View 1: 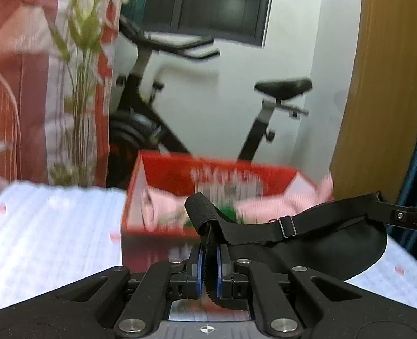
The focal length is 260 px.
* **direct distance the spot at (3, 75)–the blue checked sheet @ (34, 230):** 34.6 cm
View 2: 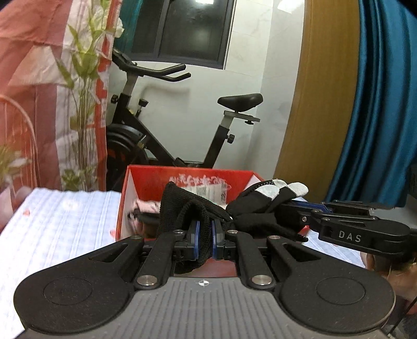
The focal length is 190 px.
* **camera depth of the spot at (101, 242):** 33.3 cm
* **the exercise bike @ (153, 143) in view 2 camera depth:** 104.6 cm
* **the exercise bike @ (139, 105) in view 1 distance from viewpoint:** 105.8 cm
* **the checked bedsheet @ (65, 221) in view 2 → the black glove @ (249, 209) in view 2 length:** 40.3 cm
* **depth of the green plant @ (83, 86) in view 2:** 60.6 cm
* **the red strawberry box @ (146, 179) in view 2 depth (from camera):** 40.3 cm
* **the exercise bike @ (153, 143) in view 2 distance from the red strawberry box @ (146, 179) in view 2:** 68.9 cm
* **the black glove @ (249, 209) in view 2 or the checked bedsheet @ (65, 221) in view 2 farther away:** the checked bedsheet
